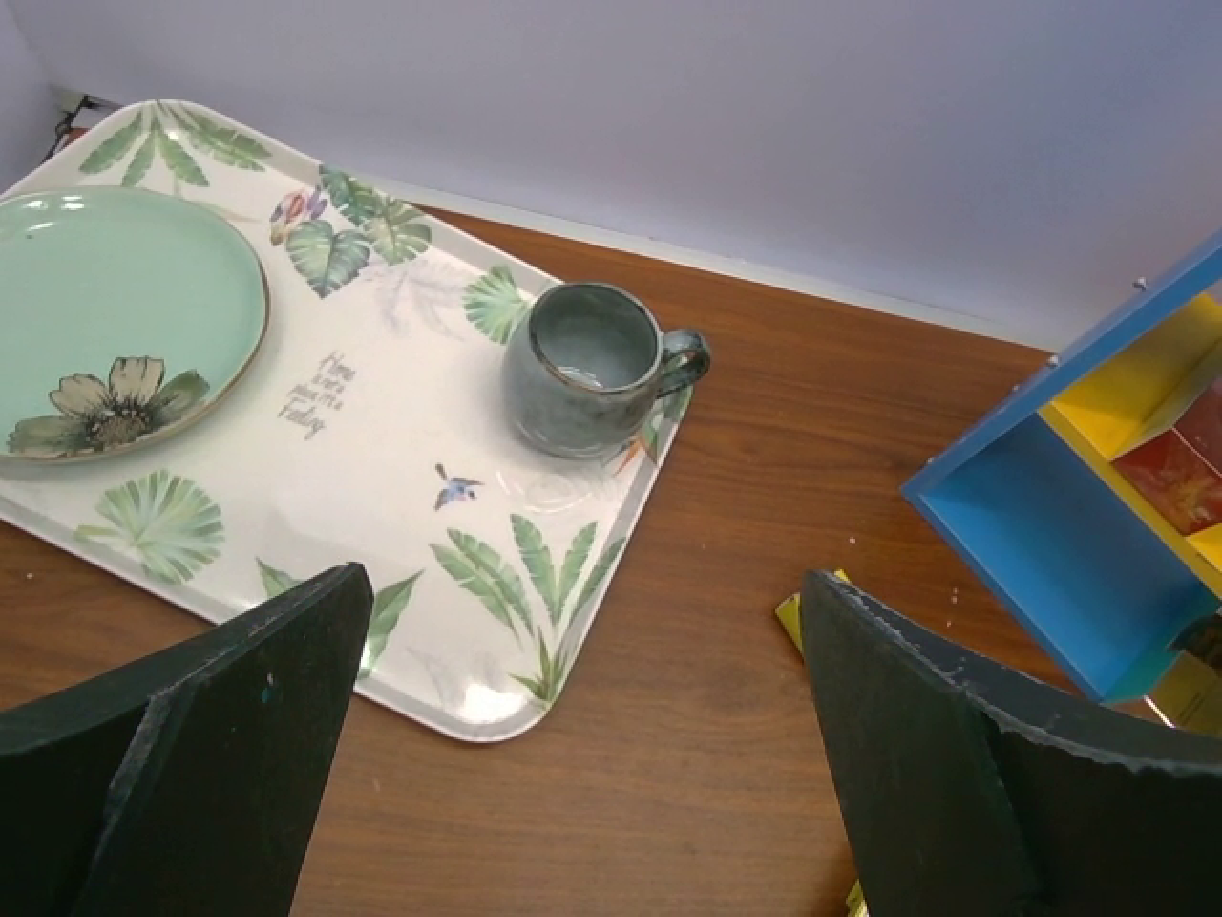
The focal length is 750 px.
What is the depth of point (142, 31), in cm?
50.2
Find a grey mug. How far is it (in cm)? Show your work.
Location: (592, 362)
Edges: (522, 435), (646, 310)
Size in the image = √((646 - 522)² + (435 - 310)²) = 176 px
True size ≈ 10.6 cm
Distance from the camera = focal length · true size / size in the image = 750 · 10.6 / 176 = 45.2 cm
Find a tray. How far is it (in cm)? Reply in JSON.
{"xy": [363, 444], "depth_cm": 45.6}
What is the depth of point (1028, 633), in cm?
51.9
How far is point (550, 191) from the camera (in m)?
0.585
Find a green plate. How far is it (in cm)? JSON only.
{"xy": [134, 295], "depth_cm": 45.3}
